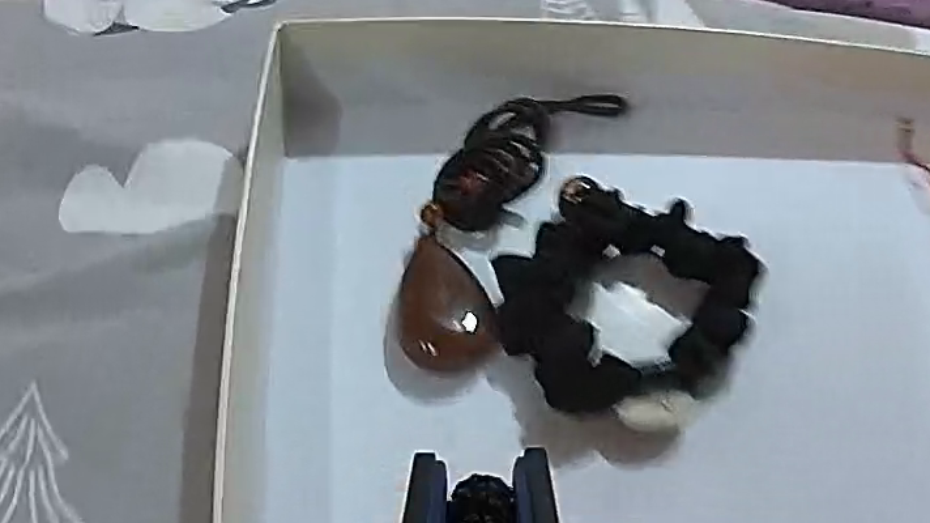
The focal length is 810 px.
Interpolating halfway from the brown teardrop pendant toward the black scrunchie, is the new point to the right or left of where you started?
Right
If the black scrunchie were nudged slightly to the right from the camera's view, would the black scrunchie and the brown teardrop pendant end up closer together or further apart?
Further apart
